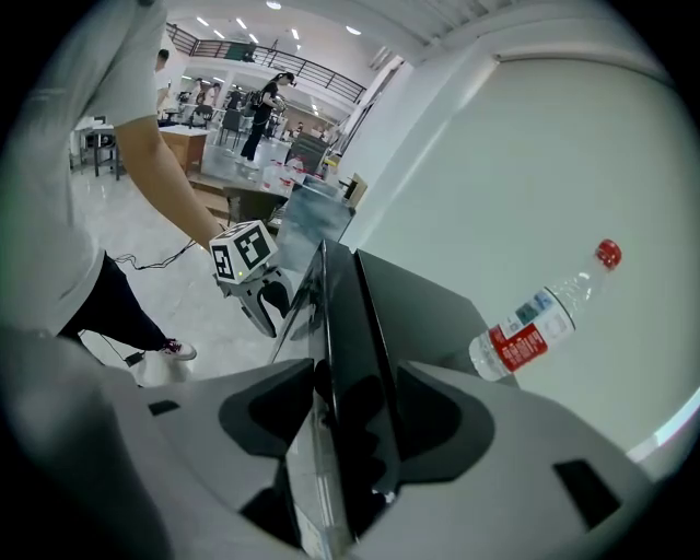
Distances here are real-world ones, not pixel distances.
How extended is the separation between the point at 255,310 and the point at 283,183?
183.6cm

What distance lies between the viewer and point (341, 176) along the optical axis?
2.24 meters

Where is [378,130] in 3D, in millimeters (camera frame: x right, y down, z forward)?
(274, -1644, 1433)

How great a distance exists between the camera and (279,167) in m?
1.60

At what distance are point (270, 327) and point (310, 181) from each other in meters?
1.48

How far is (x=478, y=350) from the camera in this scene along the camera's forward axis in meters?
0.17

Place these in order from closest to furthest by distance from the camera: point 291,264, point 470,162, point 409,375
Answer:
1. point 409,375
2. point 470,162
3. point 291,264

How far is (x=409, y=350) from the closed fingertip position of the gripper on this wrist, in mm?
68

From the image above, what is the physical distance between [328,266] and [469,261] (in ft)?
2.33

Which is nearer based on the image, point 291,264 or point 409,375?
point 409,375

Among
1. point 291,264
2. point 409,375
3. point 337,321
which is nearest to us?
point 409,375

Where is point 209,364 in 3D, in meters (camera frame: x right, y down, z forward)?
(-0.858, 0.502, 0.729)

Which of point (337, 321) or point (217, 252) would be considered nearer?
point (337, 321)

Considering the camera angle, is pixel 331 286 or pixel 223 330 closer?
pixel 331 286

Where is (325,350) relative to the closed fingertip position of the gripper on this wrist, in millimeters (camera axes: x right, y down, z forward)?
(-13, -4, 3)

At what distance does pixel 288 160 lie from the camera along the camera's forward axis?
1987mm

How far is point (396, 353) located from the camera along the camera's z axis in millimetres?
133

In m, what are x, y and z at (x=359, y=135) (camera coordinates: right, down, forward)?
(0.087, -2.400, 2.205)

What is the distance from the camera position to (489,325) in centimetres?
50.2

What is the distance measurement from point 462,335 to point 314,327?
196mm

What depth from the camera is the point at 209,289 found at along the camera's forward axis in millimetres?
1009

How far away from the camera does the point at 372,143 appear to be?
147.8cm

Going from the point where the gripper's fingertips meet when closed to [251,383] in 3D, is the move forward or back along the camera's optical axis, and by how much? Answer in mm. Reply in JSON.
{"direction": "back", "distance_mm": 43}

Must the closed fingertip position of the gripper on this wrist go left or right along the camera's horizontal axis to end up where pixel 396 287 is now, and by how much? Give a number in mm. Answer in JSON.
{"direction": "right", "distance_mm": 59}

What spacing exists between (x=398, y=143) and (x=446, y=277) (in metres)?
1.01

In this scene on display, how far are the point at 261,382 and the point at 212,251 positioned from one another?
9.53 inches

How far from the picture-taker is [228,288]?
0.771ft
